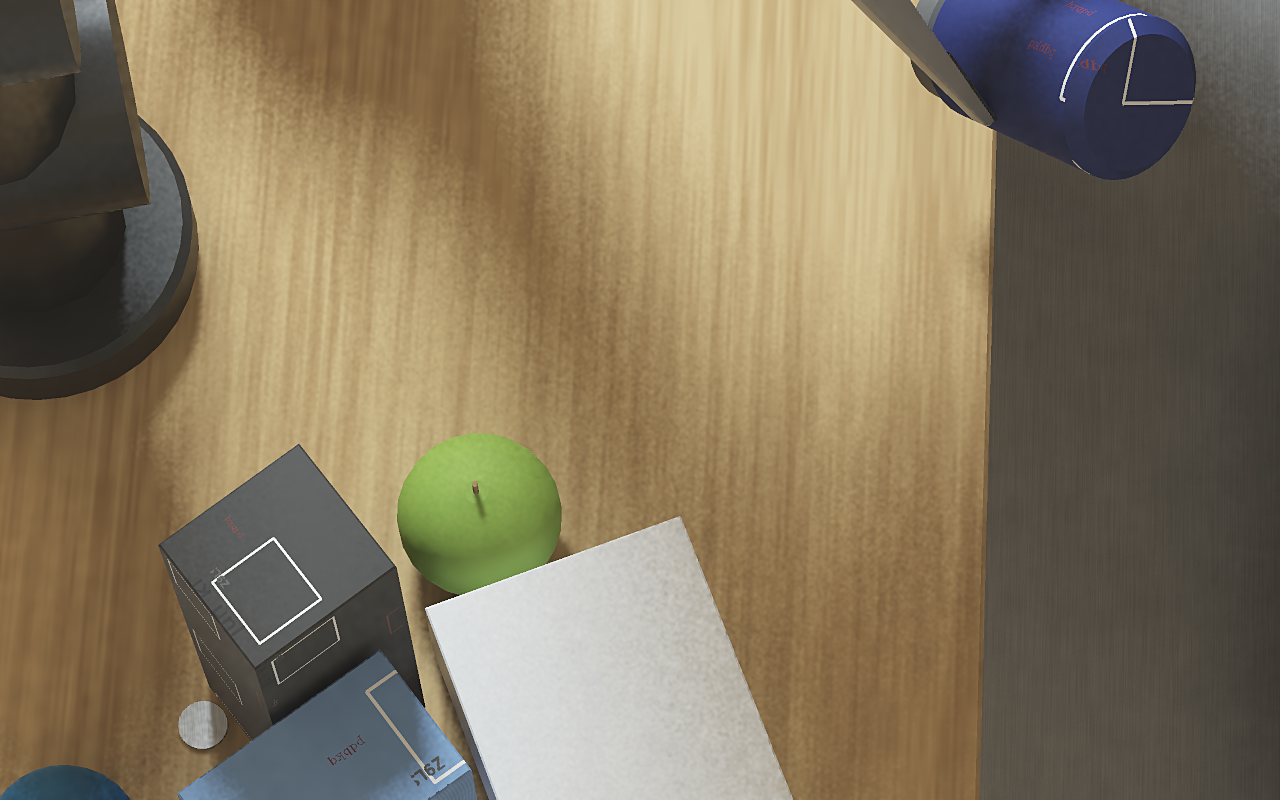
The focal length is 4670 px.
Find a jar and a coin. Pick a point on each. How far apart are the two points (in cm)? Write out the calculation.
Jar: pixel (1071, 76), depth ≈ 191.7 cm
Coin: pixel (203, 725), depth ≈ 199.4 cm
Offset in the image plane ≈ 45.4 cm
Depth offset = 199.4 - 191.7 = 7.7 cm
Distance = sqrt(offset in the image plane^2 + depth offset^2) = sqrt(45.4^2 + 7.7^2) = 46.0 cm
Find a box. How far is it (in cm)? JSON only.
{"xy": [285, 593], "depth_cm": 180.5}
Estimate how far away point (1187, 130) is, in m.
2.969
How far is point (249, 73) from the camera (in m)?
2.097
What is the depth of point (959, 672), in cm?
200.0
